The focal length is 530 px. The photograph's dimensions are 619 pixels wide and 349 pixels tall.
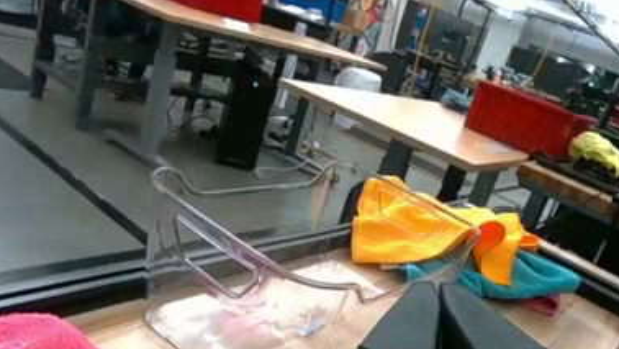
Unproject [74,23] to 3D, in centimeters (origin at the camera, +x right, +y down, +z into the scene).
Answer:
(-144.6, -93.3, 367.6)

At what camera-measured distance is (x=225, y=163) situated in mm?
3605

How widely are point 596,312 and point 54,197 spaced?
237.9 cm

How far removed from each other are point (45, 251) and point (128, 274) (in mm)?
1879

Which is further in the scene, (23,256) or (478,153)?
(23,256)

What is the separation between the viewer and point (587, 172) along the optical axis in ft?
6.224

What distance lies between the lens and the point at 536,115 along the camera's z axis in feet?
6.656

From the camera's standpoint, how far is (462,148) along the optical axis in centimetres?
170.9

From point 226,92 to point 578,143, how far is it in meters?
2.290

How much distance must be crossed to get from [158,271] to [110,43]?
3.071 metres

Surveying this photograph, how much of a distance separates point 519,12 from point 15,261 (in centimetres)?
442.7

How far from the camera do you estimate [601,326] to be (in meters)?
0.603

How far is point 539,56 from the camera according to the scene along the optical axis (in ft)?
15.114

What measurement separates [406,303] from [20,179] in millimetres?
2826

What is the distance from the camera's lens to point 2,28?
5.333 meters

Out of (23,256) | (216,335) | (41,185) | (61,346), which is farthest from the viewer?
(41,185)

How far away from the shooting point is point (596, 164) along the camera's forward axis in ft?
6.385

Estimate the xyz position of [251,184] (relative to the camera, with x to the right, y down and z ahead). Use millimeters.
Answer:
(-337, 66, 3330)

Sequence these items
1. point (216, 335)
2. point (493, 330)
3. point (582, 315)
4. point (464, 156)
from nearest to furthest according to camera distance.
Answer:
point (493, 330)
point (216, 335)
point (582, 315)
point (464, 156)

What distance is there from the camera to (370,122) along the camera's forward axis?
1.707m

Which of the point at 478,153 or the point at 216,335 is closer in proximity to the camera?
the point at 216,335

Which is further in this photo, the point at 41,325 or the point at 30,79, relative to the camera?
the point at 30,79

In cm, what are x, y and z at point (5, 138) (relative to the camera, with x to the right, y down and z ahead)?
(-153.4, -17.3, 300.8)
